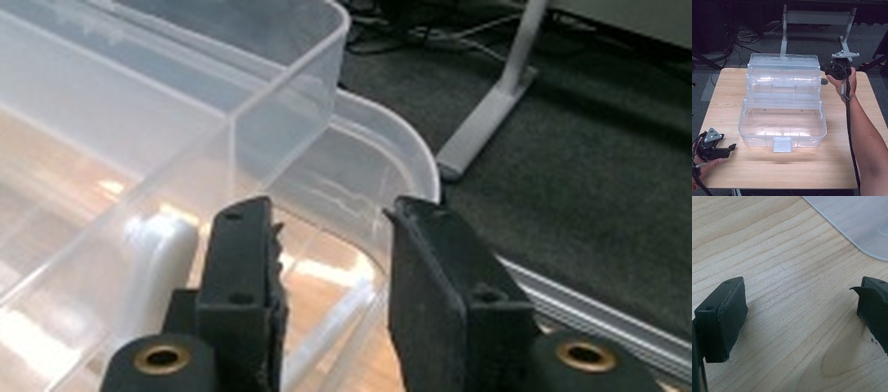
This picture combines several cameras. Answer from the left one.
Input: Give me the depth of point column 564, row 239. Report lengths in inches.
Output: It's roughly 51.7 inches from the lens.
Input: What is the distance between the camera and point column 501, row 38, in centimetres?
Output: It's about 180.6 centimetres away.
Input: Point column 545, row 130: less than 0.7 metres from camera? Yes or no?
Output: no
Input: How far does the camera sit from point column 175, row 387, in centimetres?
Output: Looks like 6.3 centimetres.
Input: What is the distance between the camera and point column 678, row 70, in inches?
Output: About 70.3 inches.
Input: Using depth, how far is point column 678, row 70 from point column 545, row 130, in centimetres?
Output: About 48.5 centimetres.
